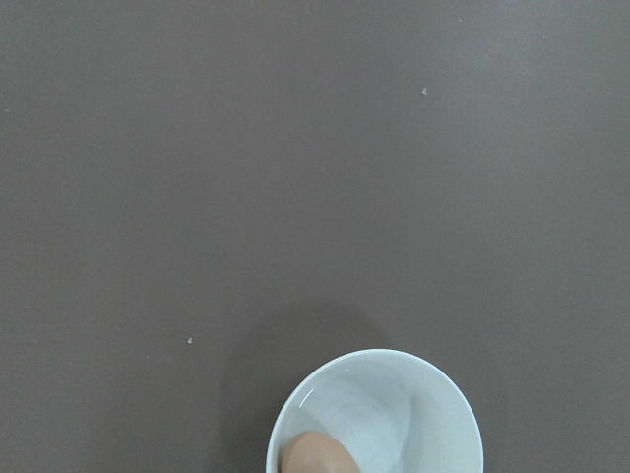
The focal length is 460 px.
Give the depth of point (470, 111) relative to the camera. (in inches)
From the lens, point (470, 111) is about 13.2 in away.
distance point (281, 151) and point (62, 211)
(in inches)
The distance from point (281, 151) to point (62, 211) is 5.5 in.
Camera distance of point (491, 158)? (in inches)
The distance between the lens and point (491, 158) is 13.1 in.
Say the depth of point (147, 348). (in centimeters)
The camera is separated from point (147, 348) by 27.5 cm.
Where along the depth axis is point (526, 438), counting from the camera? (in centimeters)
Point (526, 438) lies at roughly 30.7 cm from the camera.
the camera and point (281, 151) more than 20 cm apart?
yes
